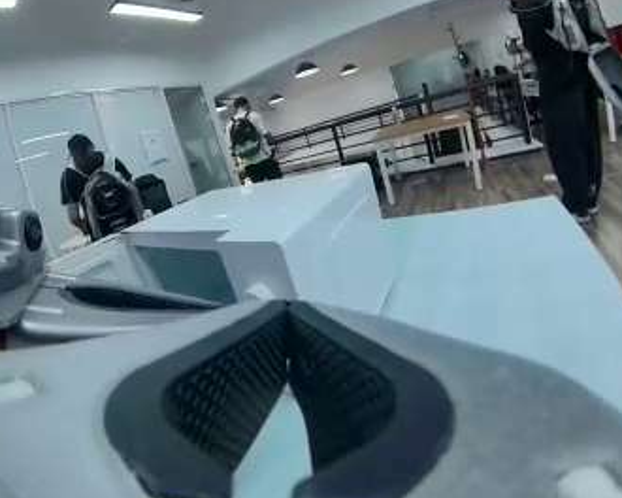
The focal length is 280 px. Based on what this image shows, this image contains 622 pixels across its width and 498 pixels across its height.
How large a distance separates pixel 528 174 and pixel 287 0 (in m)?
3.71

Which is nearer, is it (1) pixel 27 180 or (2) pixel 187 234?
(2) pixel 187 234

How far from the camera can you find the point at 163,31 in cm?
312.9

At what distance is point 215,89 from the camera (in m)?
4.05

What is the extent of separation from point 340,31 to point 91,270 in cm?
385.5

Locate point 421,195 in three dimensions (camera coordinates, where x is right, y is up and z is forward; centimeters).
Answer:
(117.8, 52.6, 291.1)

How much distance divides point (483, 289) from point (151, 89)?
4423 millimetres

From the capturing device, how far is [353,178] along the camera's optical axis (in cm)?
42.2

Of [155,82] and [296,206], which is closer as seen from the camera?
[296,206]

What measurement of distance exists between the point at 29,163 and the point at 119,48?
1989 mm

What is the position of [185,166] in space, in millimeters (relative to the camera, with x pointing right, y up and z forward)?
(-1913, 1171, 3933)

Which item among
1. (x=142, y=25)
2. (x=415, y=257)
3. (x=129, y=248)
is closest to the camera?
(x=129, y=248)

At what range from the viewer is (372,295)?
468mm

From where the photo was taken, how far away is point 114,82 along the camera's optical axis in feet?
8.96

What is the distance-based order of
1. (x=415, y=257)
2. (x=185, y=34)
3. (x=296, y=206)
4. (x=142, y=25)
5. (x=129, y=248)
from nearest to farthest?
(x=296, y=206) < (x=129, y=248) < (x=415, y=257) < (x=142, y=25) < (x=185, y=34)

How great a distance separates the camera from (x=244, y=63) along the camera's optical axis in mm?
3624

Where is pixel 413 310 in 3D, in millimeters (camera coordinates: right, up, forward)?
(178, -112, 506)

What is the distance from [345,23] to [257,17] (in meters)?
1.40

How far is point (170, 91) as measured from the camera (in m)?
3.57

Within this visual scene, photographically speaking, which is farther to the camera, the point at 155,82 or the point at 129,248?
the point at 155,82

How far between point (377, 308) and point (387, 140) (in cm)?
246.1

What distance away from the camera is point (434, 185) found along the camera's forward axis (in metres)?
3.01

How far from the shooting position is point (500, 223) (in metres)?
0.64
